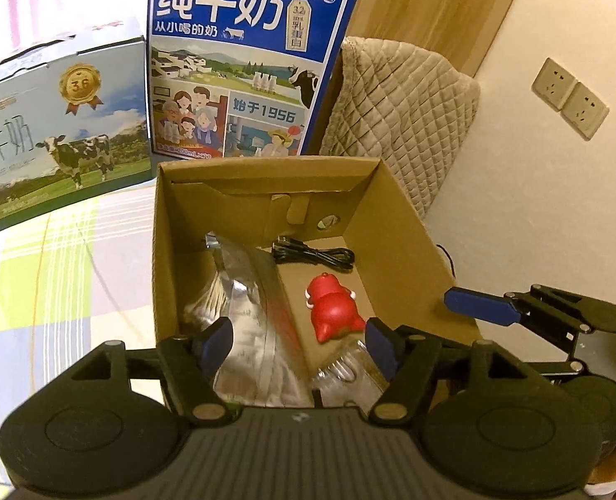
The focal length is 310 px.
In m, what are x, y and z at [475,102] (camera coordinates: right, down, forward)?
(0.379, -0.331, 0.569)

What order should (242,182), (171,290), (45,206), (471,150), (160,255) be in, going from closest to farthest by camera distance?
(160,255)
(171,290)
(242,182)
(45,206)
(471,150)

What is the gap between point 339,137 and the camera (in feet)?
1.639

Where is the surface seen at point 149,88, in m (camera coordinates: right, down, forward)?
(-0.199, -0.205, 0.316)

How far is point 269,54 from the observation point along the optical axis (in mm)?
279

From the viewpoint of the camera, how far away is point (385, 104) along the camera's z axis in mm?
483

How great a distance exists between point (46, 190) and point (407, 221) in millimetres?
414

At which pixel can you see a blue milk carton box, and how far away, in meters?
(247, 67), 0.292 meters

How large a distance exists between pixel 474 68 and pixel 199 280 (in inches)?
28.01

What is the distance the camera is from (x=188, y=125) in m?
0.360

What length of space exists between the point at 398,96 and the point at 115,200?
1.557ft

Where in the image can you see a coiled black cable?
(314, 254)

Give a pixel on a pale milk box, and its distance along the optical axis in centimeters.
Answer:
(61,125), 23.2 centimeters

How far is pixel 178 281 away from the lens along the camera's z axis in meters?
0.303

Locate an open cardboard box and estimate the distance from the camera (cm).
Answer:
(397, 241), 28.9 cm

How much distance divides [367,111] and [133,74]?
0.373m

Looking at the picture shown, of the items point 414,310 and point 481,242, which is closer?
point 414,310

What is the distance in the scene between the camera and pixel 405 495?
1.48 inches

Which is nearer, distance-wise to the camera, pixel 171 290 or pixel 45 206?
pixel 171 290

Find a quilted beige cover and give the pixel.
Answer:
(401, 117)

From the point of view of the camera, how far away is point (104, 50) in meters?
0.202

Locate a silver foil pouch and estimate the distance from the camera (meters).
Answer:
(249, 312), 0.215 meters

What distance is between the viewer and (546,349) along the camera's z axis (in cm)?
54.3
